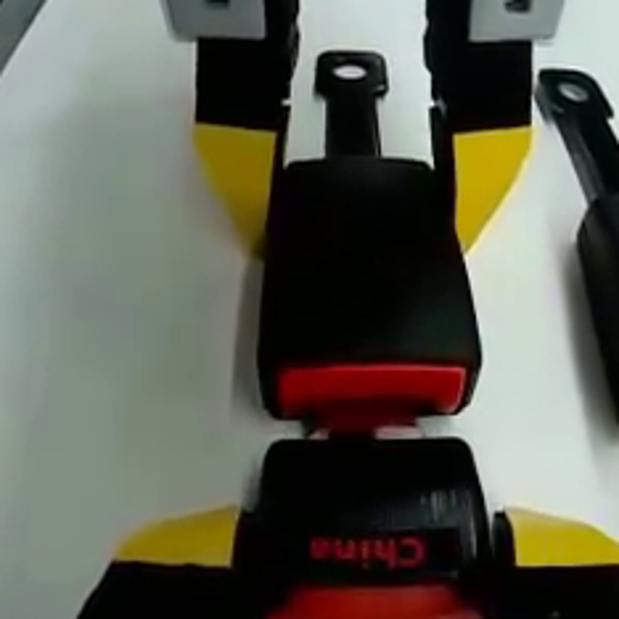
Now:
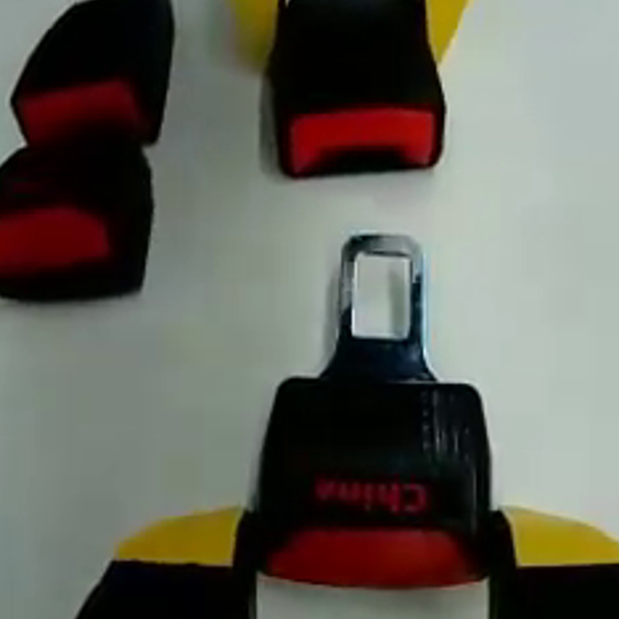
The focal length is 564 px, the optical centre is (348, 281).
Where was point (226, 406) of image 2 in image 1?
out of view
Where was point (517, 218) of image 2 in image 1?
out of view
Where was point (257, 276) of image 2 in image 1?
hidden
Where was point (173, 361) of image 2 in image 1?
out of view
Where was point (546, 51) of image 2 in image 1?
out of view
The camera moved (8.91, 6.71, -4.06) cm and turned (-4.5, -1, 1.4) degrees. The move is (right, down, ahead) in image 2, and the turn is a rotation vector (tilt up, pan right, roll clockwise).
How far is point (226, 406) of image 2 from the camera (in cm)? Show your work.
Same point in image 1: out of view, so can't triangulate
Estimated depth ≈ 14.2 cm
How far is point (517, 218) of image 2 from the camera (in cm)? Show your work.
Same point in image 1: out of view, so can't triangulate
Estimated depth ≈ 17.0 cm
